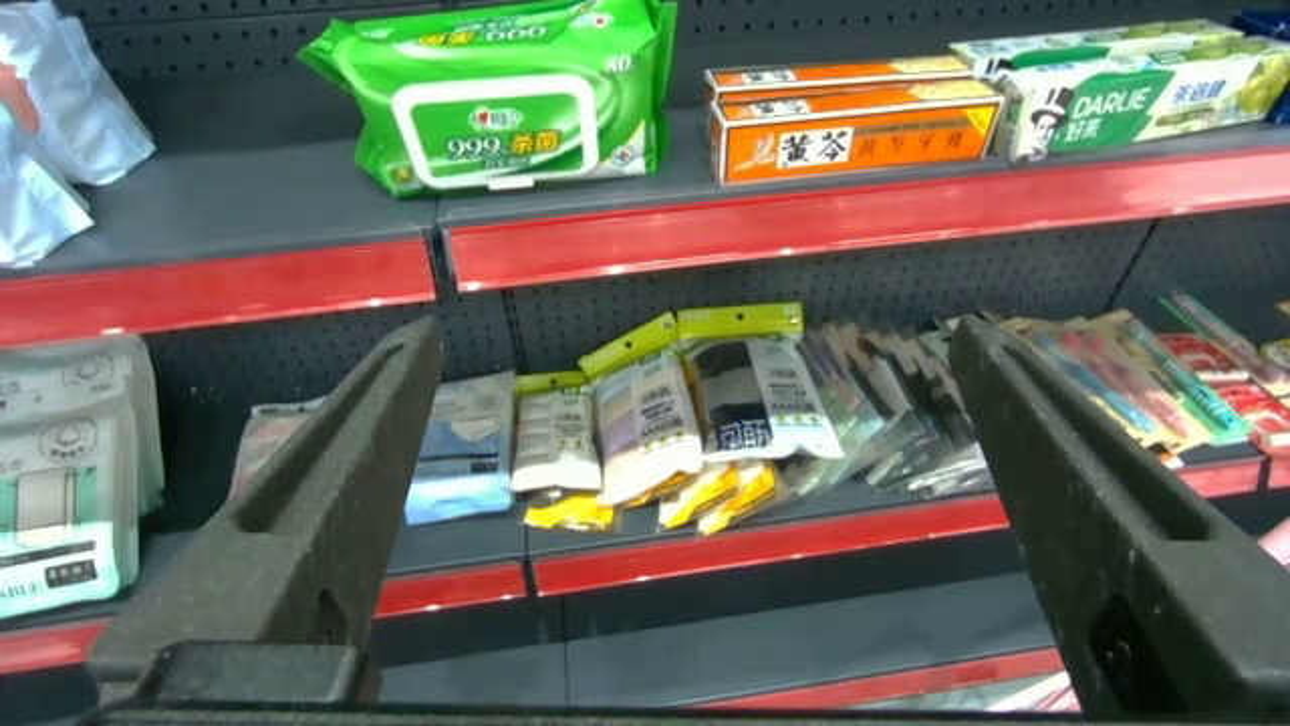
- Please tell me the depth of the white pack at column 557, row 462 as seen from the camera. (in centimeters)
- Depth: 74.1 cm.
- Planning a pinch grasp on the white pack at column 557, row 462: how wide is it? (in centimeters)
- About 8.7 cm, judging by the image.
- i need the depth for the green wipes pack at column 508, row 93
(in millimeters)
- The depth is 382 mm.
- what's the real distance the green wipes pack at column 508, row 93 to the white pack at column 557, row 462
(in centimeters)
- About 44.6 cm apart.
